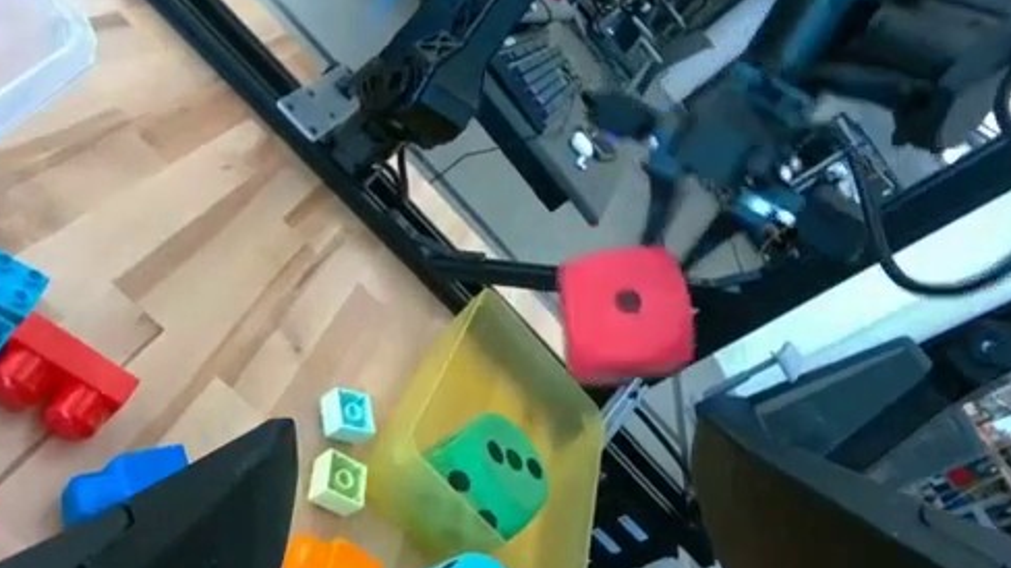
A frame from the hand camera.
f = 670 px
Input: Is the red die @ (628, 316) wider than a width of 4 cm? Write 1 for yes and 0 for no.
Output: 1
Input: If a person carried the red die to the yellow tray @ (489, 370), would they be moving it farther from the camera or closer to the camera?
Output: Farther
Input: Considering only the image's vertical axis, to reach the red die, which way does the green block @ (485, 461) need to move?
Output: Up
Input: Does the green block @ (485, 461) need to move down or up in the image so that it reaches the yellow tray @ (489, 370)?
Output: Up
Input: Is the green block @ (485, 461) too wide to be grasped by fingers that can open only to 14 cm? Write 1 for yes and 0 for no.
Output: 0
